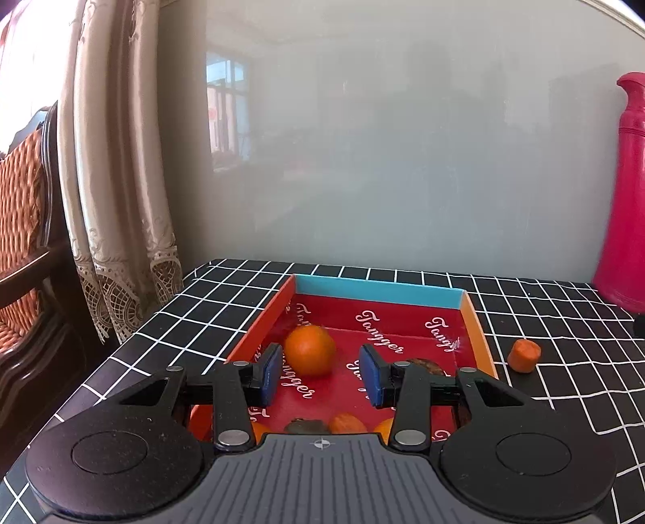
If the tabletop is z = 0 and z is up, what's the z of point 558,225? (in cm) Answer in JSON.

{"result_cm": 9}

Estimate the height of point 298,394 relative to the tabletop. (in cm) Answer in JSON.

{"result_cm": 0}

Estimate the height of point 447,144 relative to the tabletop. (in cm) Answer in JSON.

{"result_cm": 18}

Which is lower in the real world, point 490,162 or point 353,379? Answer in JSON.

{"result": "point 353,379"}

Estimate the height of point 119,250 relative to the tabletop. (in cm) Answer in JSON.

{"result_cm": 4}

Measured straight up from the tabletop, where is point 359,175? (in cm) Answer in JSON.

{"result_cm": 13}

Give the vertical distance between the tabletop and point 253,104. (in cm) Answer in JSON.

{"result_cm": 25}

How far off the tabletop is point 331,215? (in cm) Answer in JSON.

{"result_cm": 6}

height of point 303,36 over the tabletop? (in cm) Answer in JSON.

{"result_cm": 36}

